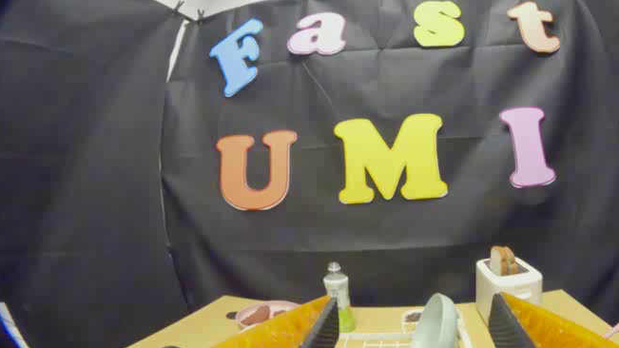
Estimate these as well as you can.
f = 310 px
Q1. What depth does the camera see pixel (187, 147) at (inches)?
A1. About 43.3 in

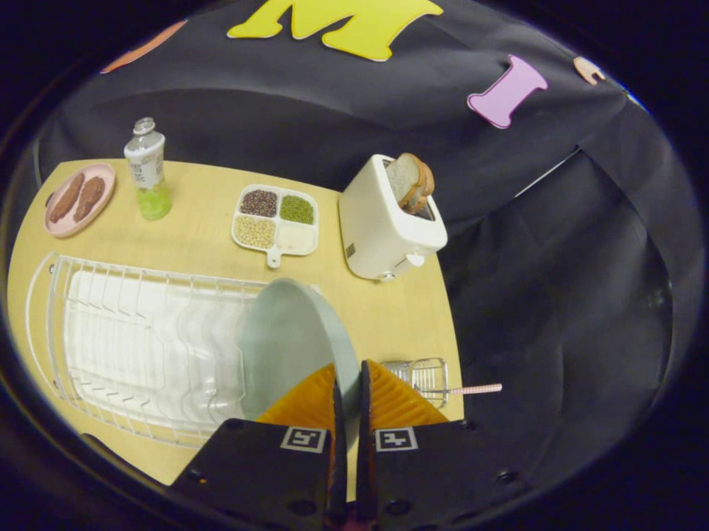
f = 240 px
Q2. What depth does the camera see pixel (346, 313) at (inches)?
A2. About 16.9 in

